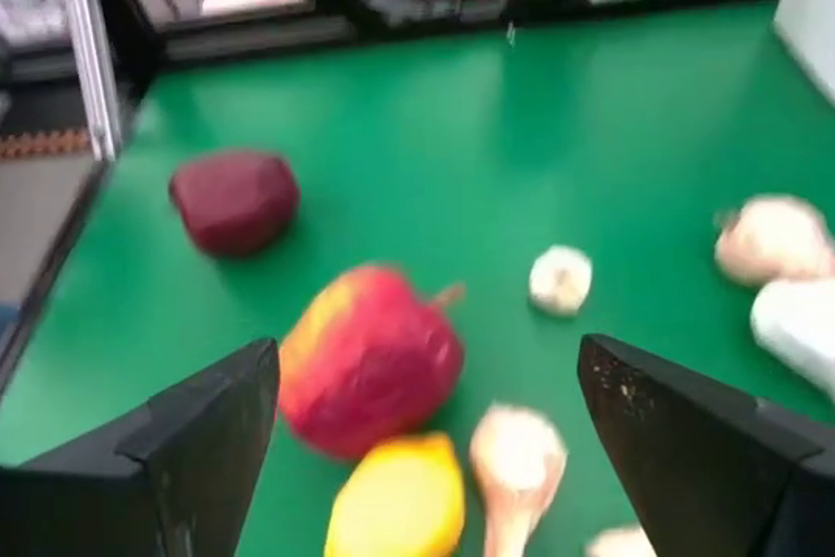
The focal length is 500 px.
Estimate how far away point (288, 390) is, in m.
0.212
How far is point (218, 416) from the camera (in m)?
0.078
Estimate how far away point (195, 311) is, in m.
0.330
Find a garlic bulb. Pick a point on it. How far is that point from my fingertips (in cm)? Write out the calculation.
Where the fingertips would meet: pixel (419, 361), depth ≈ 10.9 cm
Garlic bulb: pixel (563, 265), depth ≈ 26.5 cm
Ahead = object depth - fingertip depth = 26.5 - 10.9 = 15.6 cm
Right of the fingertips ≈ 9.1 cm
Down from the fingertips ≈ -2.4 cm
Total distance = √(ahead² + right² + down²) = √(15.6² + 9.1² + (-2.4)²) = 18.2 cm
